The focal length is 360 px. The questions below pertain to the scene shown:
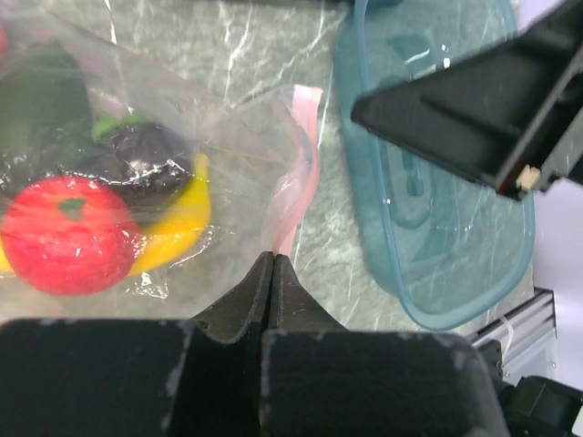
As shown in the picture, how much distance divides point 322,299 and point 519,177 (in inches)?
9.63

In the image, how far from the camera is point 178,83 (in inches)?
11.26

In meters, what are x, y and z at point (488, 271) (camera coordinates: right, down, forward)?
(0.298, 0.077, 0.532)

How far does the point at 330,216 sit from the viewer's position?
0.373 meters

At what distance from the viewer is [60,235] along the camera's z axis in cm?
19.6

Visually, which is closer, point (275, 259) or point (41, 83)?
point (275, 259)

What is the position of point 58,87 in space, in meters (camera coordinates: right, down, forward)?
(-0.153, -0.088, 0.233)

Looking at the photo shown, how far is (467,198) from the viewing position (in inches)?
19.59

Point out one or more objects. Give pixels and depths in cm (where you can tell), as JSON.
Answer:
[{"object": "zipper", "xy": [290, 214]}, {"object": "blue tray", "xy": [455, 264], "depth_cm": 48.8}, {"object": "zip-top bag", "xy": [228, 137], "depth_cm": 29.7}]

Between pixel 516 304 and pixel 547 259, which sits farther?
pixel 547 259

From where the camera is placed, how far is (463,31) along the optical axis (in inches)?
18.81

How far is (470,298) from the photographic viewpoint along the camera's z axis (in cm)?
38.8

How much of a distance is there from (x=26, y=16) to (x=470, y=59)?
0.274 metres

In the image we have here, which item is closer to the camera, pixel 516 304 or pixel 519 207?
pixel 519 207

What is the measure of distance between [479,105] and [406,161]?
27.5 centimetres

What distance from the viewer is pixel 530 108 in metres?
0.152

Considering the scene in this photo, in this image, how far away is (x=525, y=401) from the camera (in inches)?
15.84

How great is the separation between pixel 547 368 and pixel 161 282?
2.338 ft
